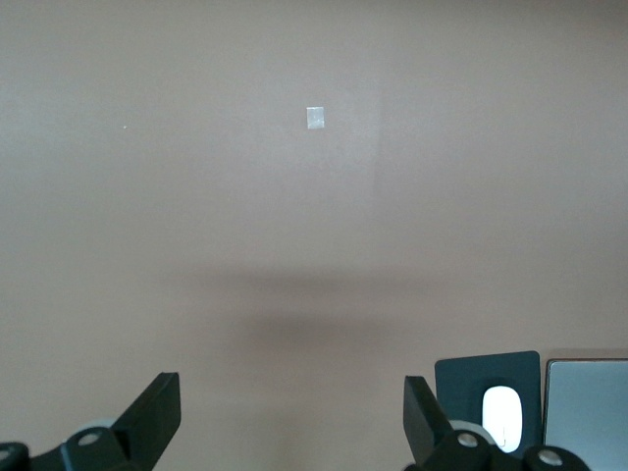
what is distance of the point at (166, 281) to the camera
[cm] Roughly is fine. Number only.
58
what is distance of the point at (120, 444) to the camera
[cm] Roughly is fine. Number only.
11
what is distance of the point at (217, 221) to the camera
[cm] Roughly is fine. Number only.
57
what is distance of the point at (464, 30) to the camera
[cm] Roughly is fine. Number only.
52
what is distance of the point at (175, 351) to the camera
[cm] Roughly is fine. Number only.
60
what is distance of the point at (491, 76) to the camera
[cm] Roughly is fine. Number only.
53
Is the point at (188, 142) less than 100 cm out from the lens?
Yes
